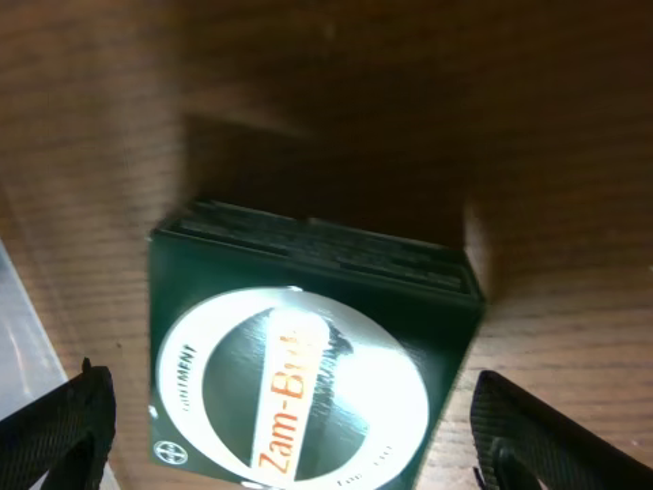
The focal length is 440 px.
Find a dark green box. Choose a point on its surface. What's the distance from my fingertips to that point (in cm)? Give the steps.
Where the fingertips would meet: pixel (291, 405), depth: about 9.5 cm
Dark green box: pixel (316, 313), depth: about 8.0 cm
Forward = object depth - fingertip depth = 8.0 - 9.5 = -1.5 cm
Right of the fingertips: about 0.5 cm
Down from the fingertips: about -2.2 cm
Straight-line distance = sqrt(forward^2 + right^2 + down^2) = sqrt((-1.5)^2 + 0.5^2 + (-2.2)^2) = 2.7 cm
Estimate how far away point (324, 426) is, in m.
0.091
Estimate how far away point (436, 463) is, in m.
0.126
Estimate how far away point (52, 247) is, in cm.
11.5
